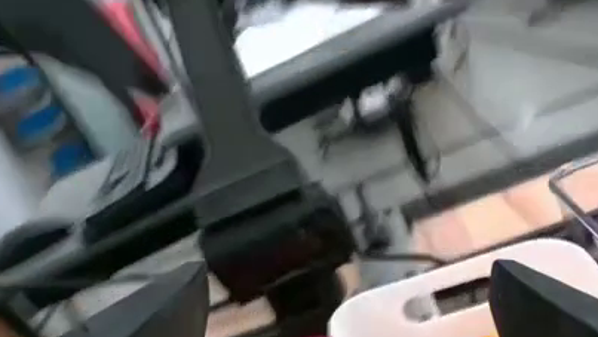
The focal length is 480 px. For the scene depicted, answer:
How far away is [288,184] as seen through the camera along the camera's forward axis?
0.298 meters

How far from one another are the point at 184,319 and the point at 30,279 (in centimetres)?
65.9

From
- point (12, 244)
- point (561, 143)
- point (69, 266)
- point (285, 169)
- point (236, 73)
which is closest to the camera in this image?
point (285, 169)

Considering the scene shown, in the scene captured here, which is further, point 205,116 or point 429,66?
point 429,66

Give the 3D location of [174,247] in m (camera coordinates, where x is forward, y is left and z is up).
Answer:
(0.675, 0.175, -0.111)

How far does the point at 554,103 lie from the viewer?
229.7cm

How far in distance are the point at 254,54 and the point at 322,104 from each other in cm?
21.7

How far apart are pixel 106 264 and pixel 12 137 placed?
377.6 cm

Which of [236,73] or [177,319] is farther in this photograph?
[236,73]

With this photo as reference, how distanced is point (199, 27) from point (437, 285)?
0.244 metres

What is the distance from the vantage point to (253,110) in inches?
12.95

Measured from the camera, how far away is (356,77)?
710 mm

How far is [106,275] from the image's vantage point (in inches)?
25.87

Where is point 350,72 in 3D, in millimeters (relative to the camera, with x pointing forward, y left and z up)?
(704, -74, 137)

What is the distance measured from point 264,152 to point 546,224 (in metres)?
0.241

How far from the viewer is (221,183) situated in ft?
1.003

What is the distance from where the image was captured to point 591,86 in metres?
2.304

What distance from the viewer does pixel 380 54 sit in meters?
0.703

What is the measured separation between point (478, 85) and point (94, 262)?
2.698 meters

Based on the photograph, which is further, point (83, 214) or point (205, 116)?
point (83, 214)

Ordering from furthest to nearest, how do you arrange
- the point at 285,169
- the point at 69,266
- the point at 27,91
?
the point at 27,91, the point at 69,266, the point at 285,169

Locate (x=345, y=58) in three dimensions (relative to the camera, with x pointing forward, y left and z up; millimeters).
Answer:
(697, -65, 154)

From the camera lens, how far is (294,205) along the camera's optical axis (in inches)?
11.76
